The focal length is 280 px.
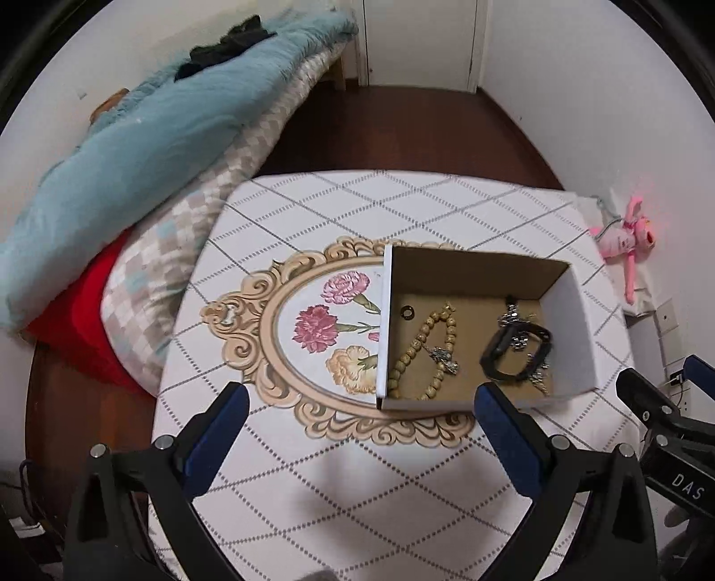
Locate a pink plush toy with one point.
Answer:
(621, 241)

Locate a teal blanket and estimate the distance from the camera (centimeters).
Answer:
(156, 133), 26.4 centimeters

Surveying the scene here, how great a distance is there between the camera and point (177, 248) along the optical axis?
324mm

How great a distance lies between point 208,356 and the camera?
24.9 cm

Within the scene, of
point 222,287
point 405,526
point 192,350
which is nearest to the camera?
point 405,526

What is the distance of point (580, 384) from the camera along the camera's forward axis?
0.168 m

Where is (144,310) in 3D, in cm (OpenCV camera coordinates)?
(-27.9, 0.9, 27.3)

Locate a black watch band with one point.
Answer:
[513, 352]

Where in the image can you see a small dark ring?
[406, 311]

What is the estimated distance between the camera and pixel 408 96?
4.891 feet

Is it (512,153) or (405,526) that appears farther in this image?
(512,153)

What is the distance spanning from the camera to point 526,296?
0.823 feet

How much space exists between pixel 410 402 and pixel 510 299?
0.554 ft

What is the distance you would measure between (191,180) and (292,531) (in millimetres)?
503

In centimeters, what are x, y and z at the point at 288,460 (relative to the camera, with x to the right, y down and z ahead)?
(-6.1, 13.4, 20.2)

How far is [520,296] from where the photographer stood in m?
0.252

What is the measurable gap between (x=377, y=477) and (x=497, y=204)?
0.357 meters

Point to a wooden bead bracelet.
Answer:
(422, 344)

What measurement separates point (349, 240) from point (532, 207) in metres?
0.274

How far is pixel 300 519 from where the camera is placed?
0.580 ft

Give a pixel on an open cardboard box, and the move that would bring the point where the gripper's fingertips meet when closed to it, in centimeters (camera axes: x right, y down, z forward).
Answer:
[576,308], offset (19.1, -3.1, 5.6)

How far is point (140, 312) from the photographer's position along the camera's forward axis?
0.269m

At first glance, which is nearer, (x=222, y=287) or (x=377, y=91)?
(x=222, y=287)
